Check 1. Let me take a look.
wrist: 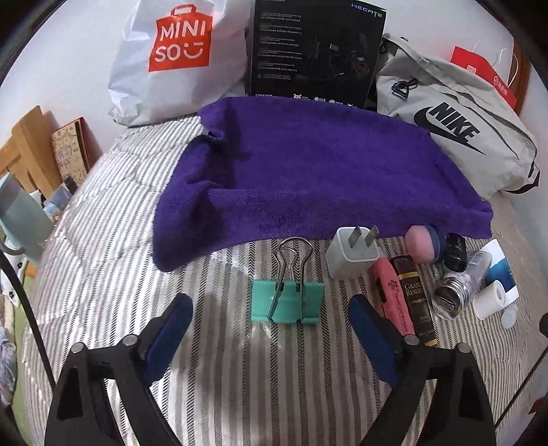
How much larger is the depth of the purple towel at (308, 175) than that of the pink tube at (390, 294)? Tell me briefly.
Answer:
Depth difference is 7.2 cm.
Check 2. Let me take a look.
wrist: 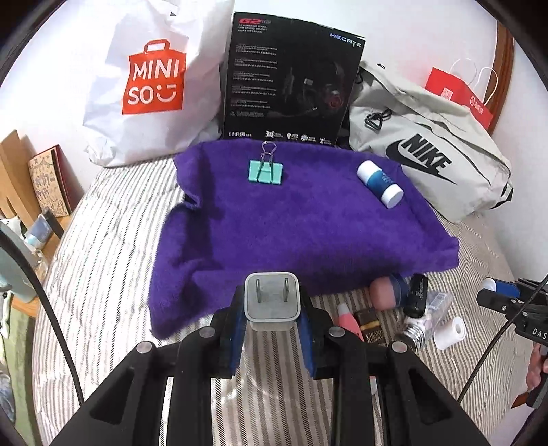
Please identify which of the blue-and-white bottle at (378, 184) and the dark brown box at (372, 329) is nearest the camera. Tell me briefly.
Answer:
Pretty sure it's the dark brown box.
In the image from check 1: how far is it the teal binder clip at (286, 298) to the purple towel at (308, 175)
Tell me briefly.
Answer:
Close to 12.6 cm.
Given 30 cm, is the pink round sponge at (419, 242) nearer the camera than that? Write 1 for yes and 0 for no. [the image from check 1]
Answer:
1
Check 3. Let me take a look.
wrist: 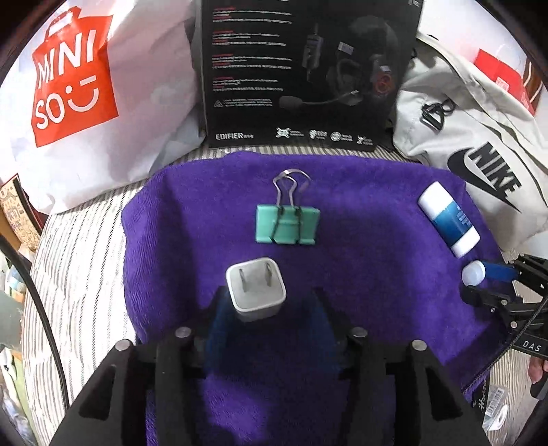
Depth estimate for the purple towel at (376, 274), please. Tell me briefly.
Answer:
The purple towel at (376, 274) sits about 14.2 cm away.
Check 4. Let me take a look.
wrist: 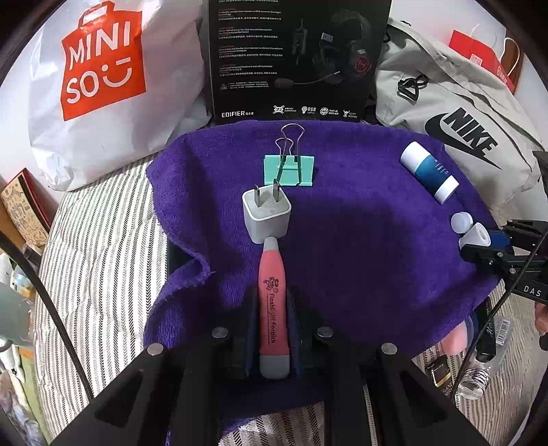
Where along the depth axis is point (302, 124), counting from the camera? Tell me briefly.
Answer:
Roughly 18.3 cm.
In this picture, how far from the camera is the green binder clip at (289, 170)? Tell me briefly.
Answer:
Roughly 16.8 cm from the viewpoint.
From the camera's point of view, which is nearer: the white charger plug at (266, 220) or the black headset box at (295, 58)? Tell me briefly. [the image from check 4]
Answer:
The white charger plug is nearer.
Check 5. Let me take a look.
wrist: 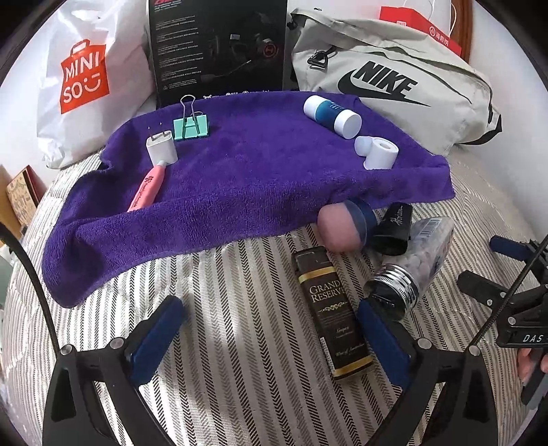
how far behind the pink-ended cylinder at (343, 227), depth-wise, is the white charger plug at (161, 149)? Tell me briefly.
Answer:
By about 4.2 cm.
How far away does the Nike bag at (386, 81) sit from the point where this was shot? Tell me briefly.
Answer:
About 21.1 cm.
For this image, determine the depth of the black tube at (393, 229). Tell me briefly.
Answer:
Estimated at 10.8 cm.
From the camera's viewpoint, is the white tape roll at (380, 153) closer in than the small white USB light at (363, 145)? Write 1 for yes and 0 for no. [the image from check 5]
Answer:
1
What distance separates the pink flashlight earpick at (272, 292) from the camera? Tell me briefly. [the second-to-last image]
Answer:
The pink flashlight earpick at (272, 292) sits about 11.8 cm away.
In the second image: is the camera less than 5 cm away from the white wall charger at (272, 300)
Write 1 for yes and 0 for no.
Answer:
0
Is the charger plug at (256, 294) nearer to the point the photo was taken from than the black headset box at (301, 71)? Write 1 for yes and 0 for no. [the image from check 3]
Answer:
1
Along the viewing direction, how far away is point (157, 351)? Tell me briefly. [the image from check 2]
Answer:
It's about 6.6 cm away.
